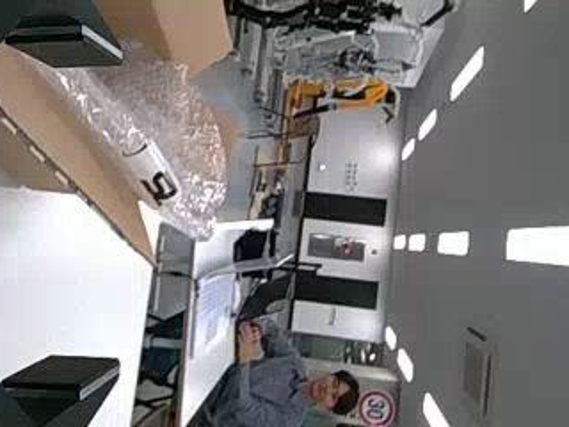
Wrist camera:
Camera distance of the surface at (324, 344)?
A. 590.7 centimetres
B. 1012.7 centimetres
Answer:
B.
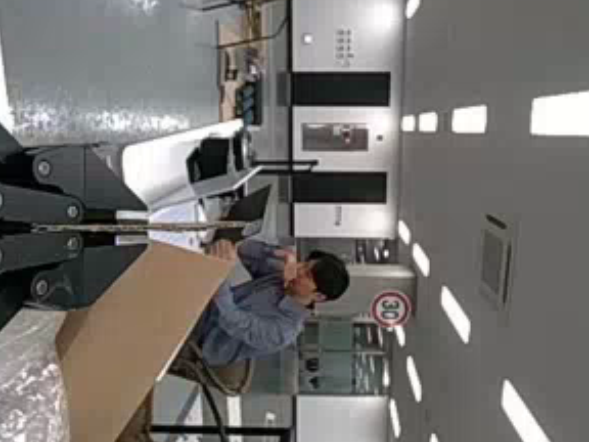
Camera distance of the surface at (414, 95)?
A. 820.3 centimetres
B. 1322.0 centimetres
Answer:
A.
